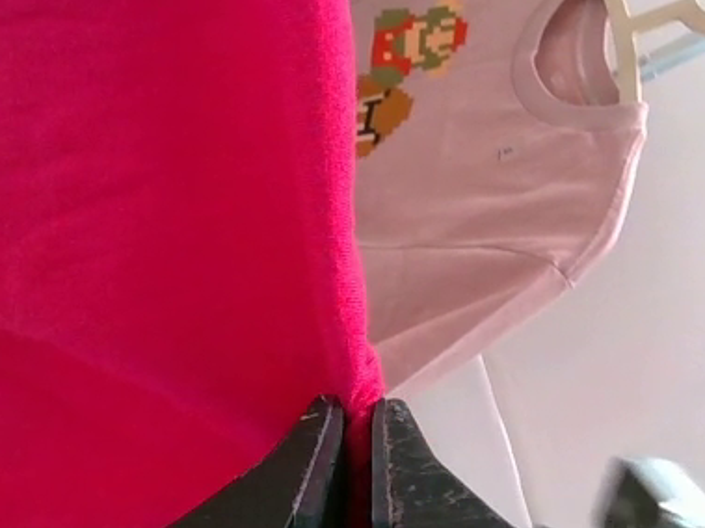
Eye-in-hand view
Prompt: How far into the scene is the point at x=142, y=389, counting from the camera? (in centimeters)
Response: The camera is 16.6 centimeters from the point at x=142, y=389.

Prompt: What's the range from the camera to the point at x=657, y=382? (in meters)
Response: I'd estimate 0.719 meters.

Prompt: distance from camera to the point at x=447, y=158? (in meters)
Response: Around 0.628 meters.

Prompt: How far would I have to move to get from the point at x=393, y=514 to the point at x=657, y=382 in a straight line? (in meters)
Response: They're about 0.712 meters apart.

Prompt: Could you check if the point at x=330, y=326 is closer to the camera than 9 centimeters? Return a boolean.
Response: false

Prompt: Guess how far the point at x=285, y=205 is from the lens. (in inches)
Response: That's 6.3 inches.

